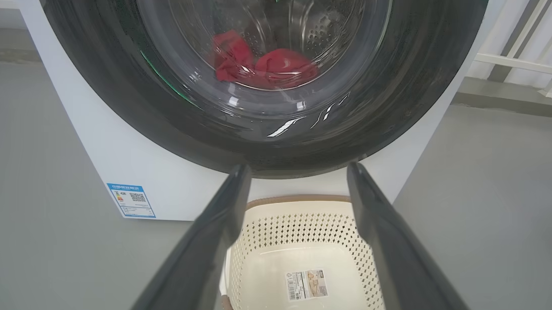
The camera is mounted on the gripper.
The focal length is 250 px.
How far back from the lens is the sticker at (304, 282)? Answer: 48.7 centimetres
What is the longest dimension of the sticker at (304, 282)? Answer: 7.8 centimetres
